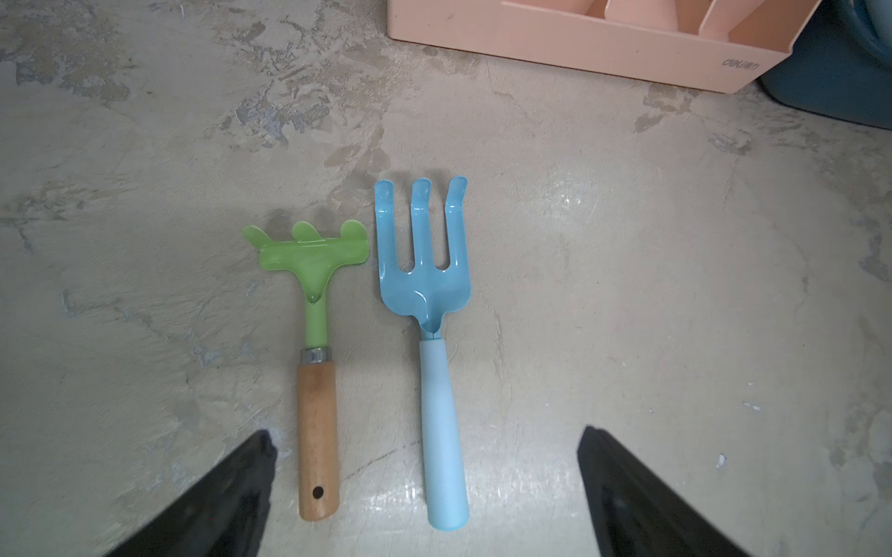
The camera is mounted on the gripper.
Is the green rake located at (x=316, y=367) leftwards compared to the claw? Yes.
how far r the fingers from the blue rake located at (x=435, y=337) Approximately 108 mm.
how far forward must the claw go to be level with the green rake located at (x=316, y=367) Approximately 79 mm.
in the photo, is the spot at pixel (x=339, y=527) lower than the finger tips Yes.
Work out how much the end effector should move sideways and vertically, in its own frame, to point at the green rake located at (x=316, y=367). Left: 69 mm, down: 44 mm.
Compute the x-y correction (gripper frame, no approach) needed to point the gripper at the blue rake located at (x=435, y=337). Right: 2 mm, down: 40 mm.
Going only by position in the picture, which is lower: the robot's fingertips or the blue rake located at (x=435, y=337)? The robot's fingertips.
